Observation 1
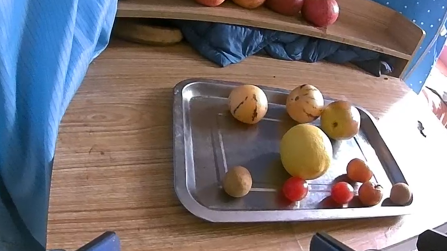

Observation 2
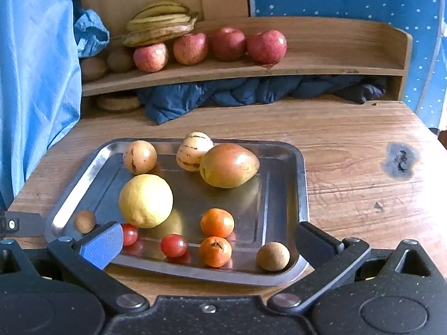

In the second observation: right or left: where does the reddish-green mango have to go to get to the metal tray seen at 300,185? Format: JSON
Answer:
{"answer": "right"}
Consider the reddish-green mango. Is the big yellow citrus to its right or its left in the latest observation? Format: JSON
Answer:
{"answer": "left"}
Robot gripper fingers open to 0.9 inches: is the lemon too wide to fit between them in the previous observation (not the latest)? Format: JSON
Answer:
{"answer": true}
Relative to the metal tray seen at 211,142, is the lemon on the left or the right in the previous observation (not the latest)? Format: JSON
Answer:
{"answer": "right"}
